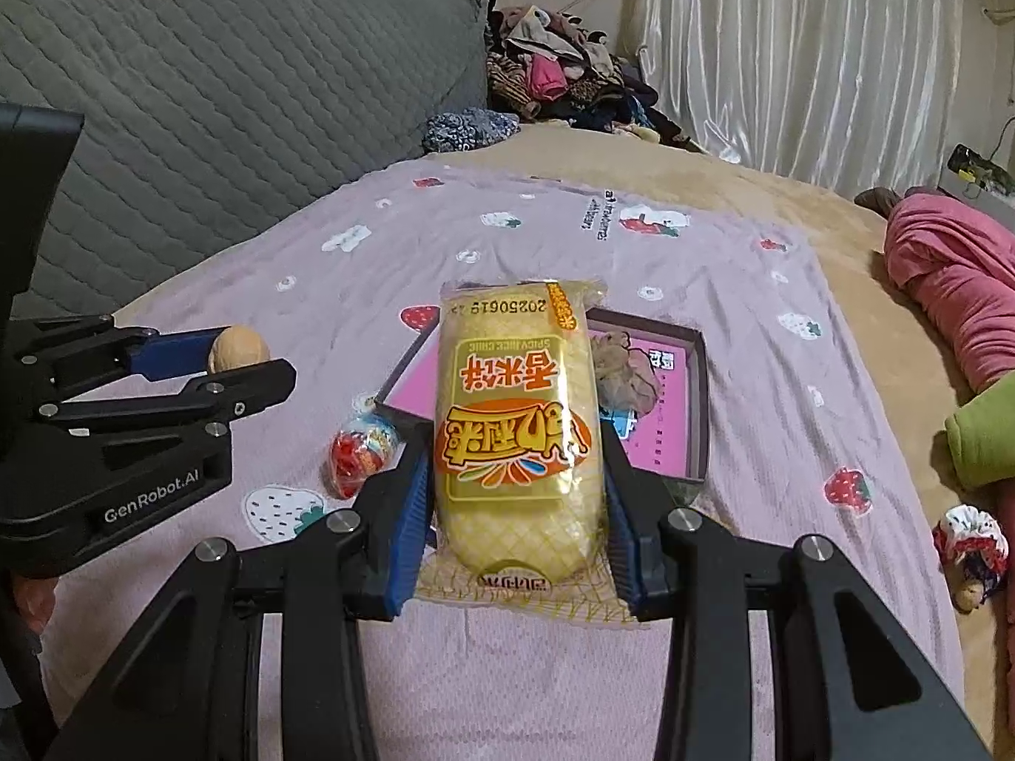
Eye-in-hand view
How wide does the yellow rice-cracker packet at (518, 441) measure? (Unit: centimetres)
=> About 3.7 cm
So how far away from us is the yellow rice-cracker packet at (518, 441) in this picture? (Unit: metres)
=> About 0.096 m
